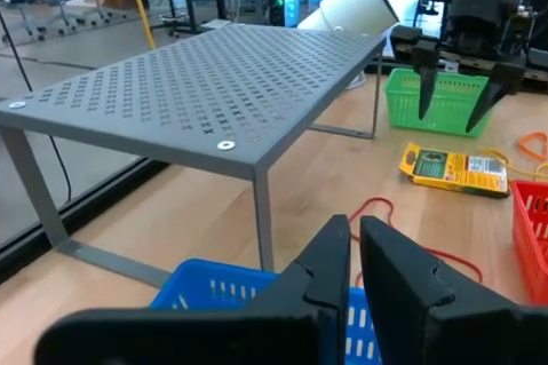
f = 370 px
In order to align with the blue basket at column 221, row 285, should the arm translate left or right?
left

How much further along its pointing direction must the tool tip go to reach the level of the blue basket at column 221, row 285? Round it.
4 inches

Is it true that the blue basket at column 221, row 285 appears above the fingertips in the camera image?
no

